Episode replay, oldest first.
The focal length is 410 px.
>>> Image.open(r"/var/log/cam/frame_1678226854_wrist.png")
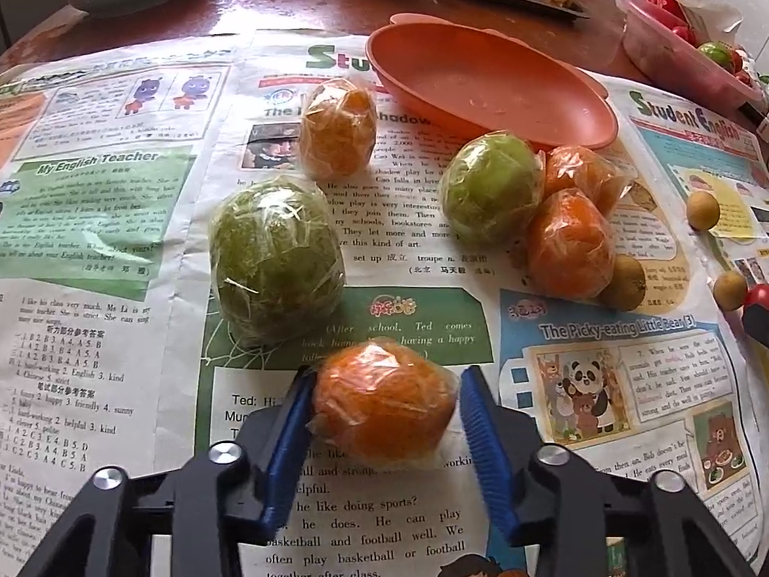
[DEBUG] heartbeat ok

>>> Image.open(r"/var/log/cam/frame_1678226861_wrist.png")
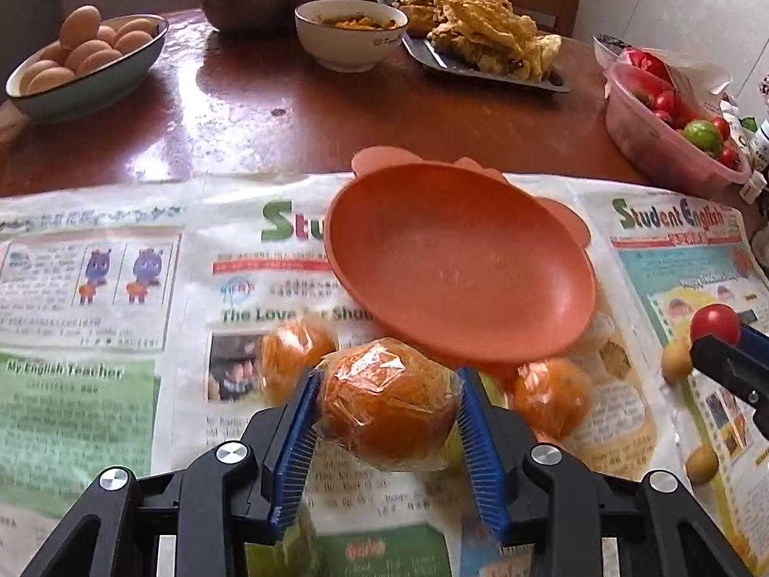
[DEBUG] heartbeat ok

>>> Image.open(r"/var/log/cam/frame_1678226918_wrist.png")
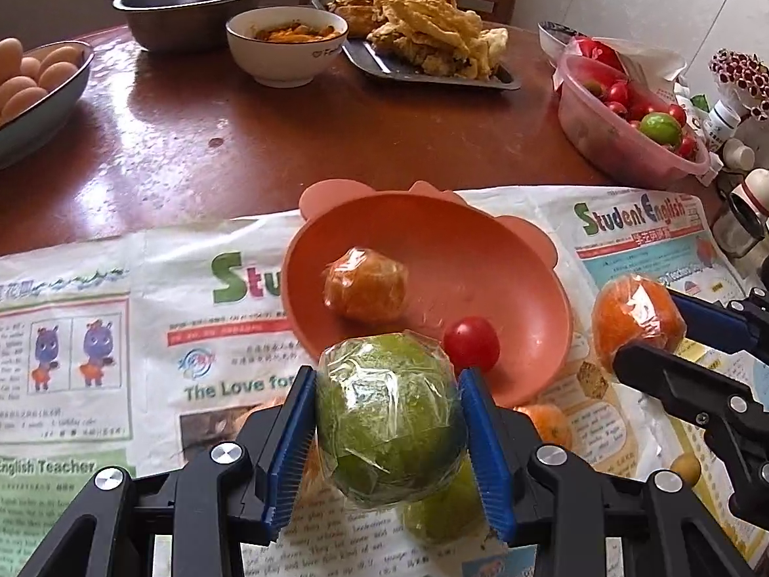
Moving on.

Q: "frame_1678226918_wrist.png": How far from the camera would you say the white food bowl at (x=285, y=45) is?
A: 28 cm
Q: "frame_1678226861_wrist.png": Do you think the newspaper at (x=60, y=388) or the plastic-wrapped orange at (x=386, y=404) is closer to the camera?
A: the plastic-wrapped orange
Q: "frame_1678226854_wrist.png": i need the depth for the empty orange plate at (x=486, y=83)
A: 24 cm
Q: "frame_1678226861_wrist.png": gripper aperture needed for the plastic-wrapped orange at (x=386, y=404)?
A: 4 cm
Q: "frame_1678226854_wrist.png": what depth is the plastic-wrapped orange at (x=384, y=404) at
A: 9 cm
